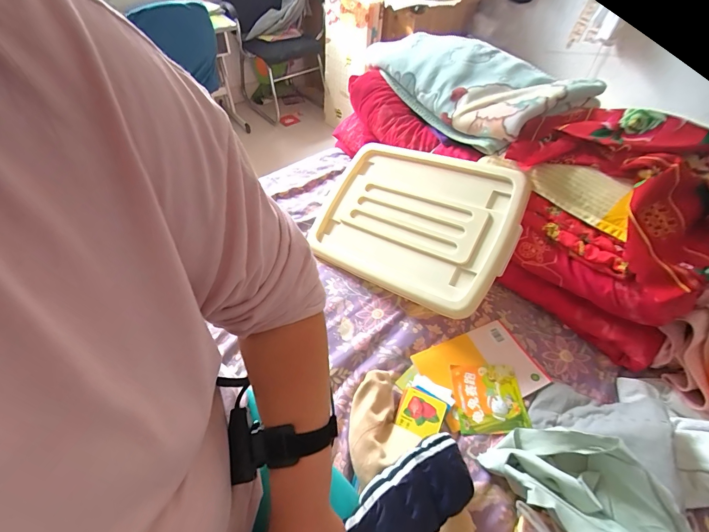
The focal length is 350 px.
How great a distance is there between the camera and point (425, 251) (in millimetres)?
829

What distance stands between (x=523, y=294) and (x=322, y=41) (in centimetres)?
180.5

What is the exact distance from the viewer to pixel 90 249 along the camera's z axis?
0.524 ft

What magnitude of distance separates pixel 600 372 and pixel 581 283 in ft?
0.639

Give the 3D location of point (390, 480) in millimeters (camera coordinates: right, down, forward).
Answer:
(50, 294, 481)

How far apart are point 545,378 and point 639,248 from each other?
1.010ft

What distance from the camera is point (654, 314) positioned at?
2.164 ft

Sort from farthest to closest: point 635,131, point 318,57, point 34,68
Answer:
1. point 318,57
2. point 635,131
3. point 34,68

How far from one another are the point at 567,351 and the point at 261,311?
744 millimetres

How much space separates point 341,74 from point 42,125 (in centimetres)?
204.7

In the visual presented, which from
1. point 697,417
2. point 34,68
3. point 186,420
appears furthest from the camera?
point 697,417

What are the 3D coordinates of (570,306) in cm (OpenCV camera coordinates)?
(48.2, 9.1, 78.4)

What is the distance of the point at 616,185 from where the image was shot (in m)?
0.718

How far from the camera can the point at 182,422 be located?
0.753ft

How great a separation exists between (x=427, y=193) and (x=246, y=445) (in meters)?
0.701

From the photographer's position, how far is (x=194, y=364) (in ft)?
0.760

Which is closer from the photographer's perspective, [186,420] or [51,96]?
[51,96]

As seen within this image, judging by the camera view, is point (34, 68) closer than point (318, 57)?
Yes

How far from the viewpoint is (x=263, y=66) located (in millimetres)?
1964

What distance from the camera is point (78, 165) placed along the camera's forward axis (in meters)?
0.149

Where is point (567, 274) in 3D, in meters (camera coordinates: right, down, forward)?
(0.456, 0.018, 0.749)

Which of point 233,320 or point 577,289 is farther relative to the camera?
point 577,289

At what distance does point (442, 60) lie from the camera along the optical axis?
3.154ft
